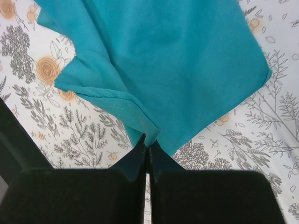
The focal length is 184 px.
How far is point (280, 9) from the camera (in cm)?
18.7
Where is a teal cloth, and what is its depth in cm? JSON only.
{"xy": [163, 60], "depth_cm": 22.8}
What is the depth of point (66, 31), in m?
0.245
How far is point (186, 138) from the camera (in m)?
0.243
